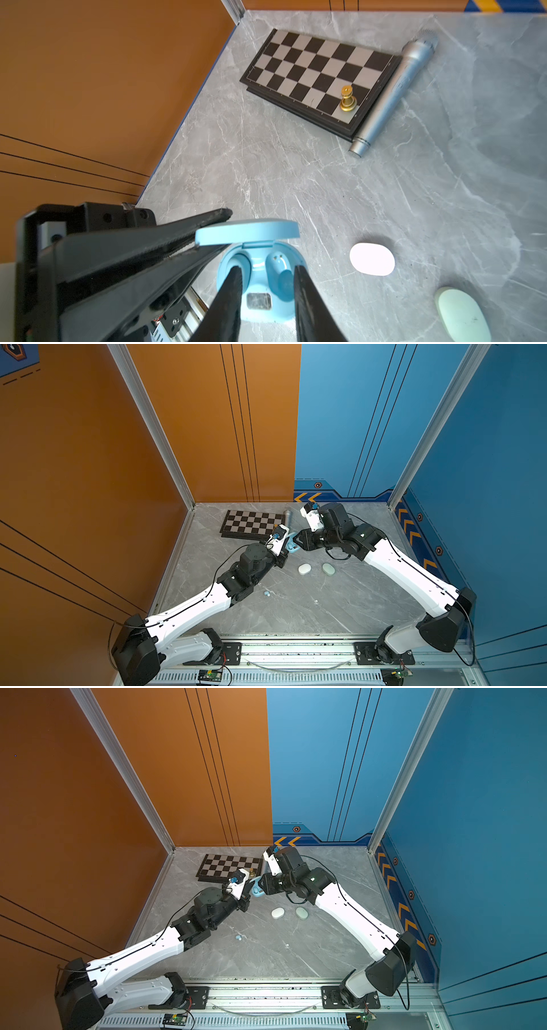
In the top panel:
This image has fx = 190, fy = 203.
If we only count the gripper's forward direction, how far is the shut pale green case @ <461, 314> from the fingertips, in inches? Roughly is fine.
=> About 3 in.
Straight-line distance, gripper fingertips to the silver microphone @ <393, 88>, in inches? Roughly is fine.
=> 14 in, roughly.
Operator question: is the shut pale green case @ <461, 314> on the right of the gripper? Reply YES or NO.
=> YES.
